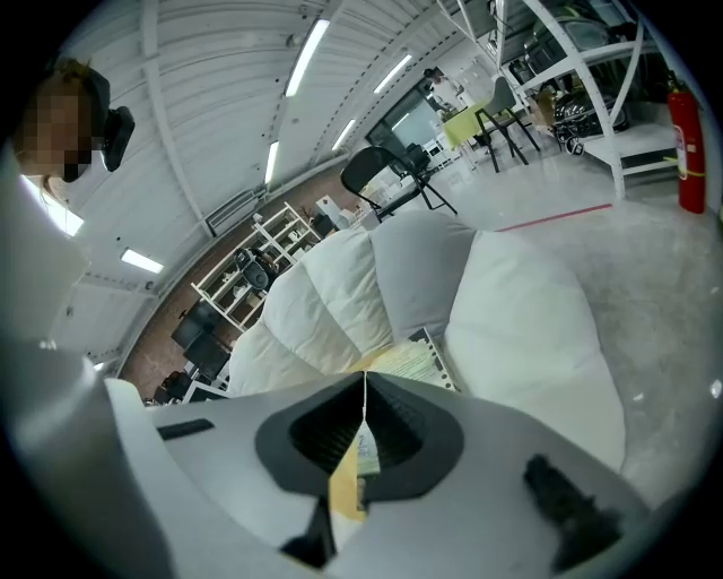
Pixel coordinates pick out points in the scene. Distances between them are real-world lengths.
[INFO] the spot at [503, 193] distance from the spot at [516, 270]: 140.2 centimetres
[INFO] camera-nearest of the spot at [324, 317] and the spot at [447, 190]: the spot at [324, 317]
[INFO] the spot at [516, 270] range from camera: 19.9 centimetres
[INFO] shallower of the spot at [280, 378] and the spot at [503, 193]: the spot at [280, 378]
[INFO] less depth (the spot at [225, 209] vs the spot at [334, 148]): the spot at [225, 209]
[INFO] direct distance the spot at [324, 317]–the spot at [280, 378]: 23.3 centimetres
